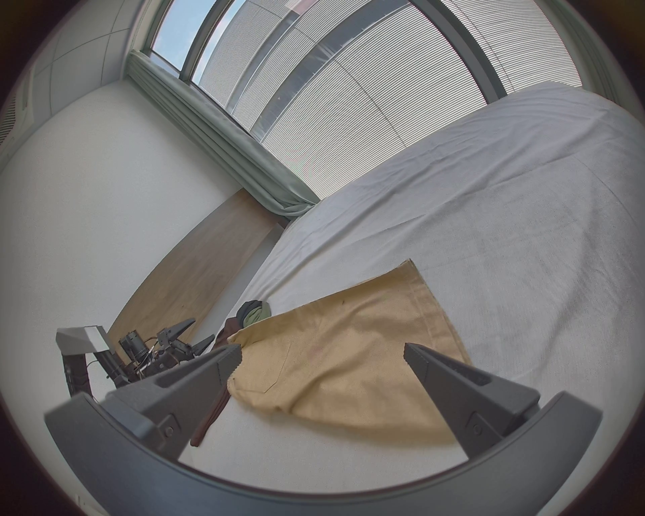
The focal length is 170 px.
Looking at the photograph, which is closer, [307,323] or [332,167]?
[307,323]

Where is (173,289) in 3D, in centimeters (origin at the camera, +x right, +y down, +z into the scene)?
(-80.3, 16.6, 75.6)

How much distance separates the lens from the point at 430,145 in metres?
0.556

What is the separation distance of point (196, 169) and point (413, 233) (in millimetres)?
1471

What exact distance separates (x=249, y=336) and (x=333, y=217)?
1.832ft

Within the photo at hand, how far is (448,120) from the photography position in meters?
0.643

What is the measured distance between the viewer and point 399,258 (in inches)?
11.88

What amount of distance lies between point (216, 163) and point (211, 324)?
119.4 cm

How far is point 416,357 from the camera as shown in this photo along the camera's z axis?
78 mm

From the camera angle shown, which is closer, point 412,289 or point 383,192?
point 412,289

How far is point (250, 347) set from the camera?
1.241 feet

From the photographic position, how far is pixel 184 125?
0.895 metres

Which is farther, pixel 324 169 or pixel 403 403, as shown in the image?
pixel 324 169

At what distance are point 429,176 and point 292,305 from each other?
1.738ft

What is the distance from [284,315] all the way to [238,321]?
11.91 inches

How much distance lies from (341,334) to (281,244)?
0.908 meters

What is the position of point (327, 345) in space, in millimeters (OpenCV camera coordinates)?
(8, 134, 253)

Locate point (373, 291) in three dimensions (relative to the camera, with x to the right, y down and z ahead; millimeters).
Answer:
(85, 53, 277)

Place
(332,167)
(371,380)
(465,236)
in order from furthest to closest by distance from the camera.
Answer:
1. (332,167)
2. (465,236)
3. (371,380)

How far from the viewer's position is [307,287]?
1.569ft

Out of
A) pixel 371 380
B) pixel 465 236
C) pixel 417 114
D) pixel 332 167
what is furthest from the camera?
pixel 332 167

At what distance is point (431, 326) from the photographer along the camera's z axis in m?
0.172

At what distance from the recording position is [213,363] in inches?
2.41
